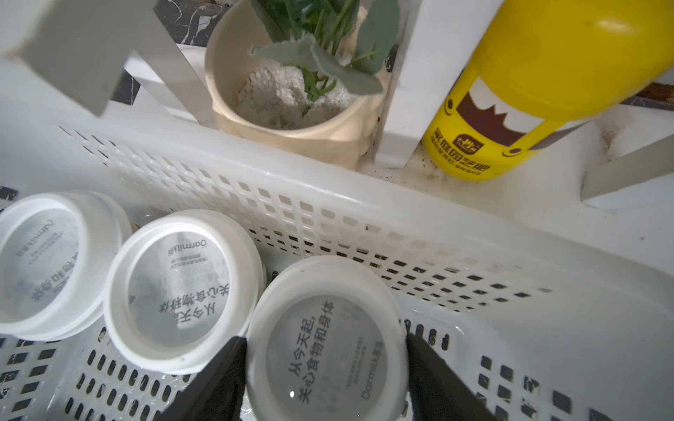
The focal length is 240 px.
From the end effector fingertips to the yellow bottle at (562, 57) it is 13.7 cm.
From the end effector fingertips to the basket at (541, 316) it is 10.4 cm.
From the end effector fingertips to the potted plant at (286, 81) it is 14.6 cm.
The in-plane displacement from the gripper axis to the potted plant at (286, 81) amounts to 2.8 cm left and 9.1 cm up.
